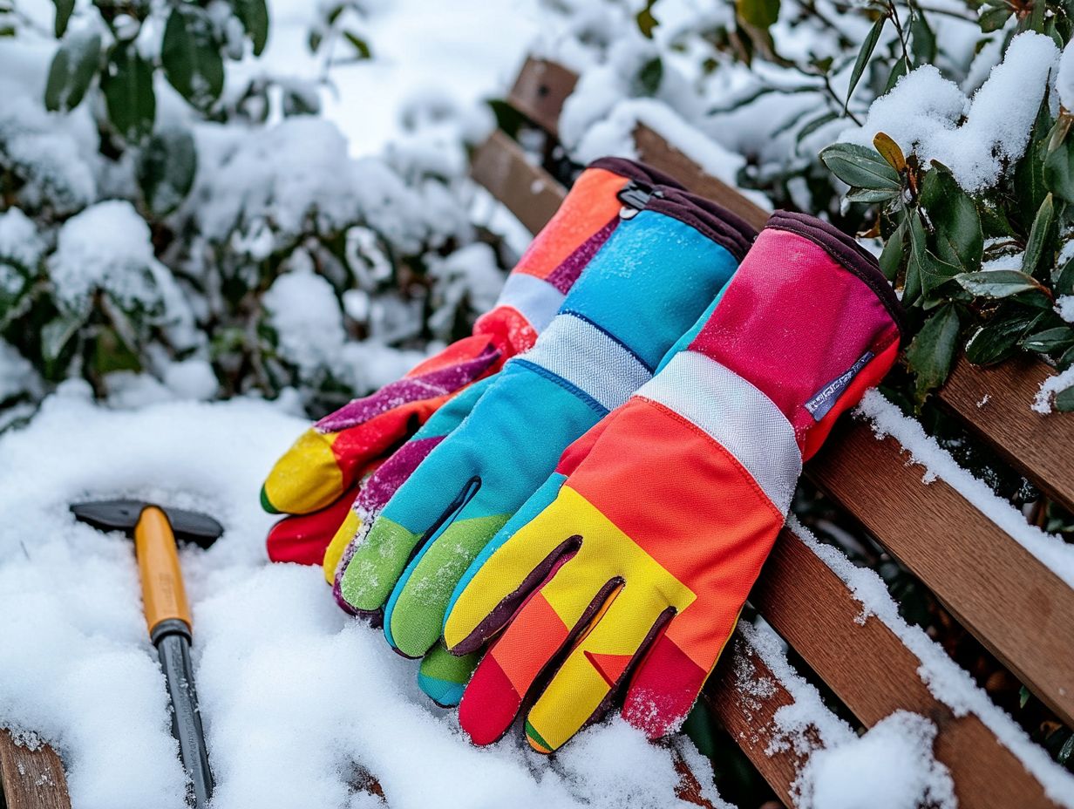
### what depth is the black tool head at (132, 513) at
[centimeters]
63.4 centimeters

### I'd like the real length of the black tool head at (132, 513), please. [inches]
3.0 inches

